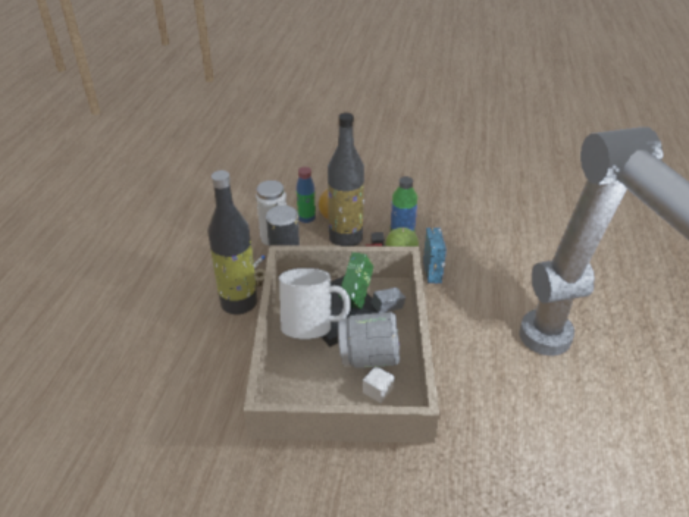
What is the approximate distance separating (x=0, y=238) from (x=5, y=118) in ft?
2.05

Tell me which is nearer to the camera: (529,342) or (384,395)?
(384,395)

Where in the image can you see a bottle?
(345, 188)

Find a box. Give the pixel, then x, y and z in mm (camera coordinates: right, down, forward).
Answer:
[357, 279], at (24, 39, 1161)

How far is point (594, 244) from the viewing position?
998mm

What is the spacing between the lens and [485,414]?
107.1cm

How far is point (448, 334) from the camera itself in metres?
1.21

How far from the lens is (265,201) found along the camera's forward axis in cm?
131.9

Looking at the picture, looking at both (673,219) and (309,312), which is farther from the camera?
(309,312)

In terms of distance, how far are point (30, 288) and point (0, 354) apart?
0.18 metres

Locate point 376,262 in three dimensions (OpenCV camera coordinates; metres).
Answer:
(0.065, 0.007, 1.293)

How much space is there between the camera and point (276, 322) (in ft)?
4.01

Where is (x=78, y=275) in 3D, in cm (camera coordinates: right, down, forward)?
(-56.6, 3.6, 132.8)

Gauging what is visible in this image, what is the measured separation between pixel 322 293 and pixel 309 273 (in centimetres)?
7.8

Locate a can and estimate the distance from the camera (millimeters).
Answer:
[282, 226], 1270 millimeters

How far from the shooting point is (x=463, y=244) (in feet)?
4.62

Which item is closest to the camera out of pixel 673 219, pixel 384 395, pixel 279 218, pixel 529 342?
pixel 673 219

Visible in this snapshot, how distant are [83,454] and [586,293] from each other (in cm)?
86.6

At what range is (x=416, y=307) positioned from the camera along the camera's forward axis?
118.7 centimetres

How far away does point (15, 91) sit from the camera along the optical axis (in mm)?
1996

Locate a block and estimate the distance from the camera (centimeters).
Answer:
[378, 384], 106.8 centimeters
